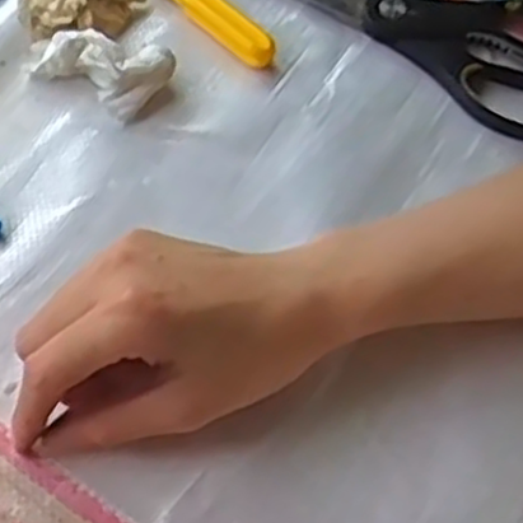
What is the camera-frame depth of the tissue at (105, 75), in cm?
47.0
